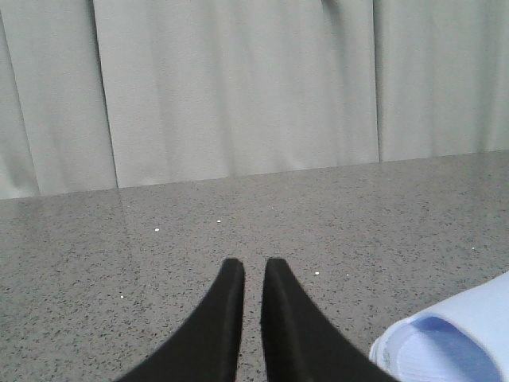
The gripper is lined up with the slipper seen at (455, 341) once it moves 11.6 centimetres to the right and 9.7 centimetres down.
Looking down the gripper's axis, the fingertips are behind the slipper seen at (455, 341) by 8.0 centimetres.
